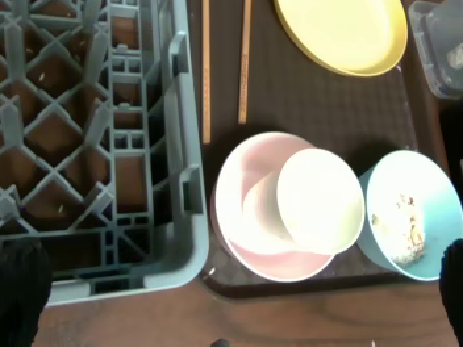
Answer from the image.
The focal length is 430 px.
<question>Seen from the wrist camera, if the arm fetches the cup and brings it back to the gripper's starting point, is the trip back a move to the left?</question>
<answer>Yes</answer>
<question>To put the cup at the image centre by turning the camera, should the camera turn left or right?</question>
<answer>Right</answer>
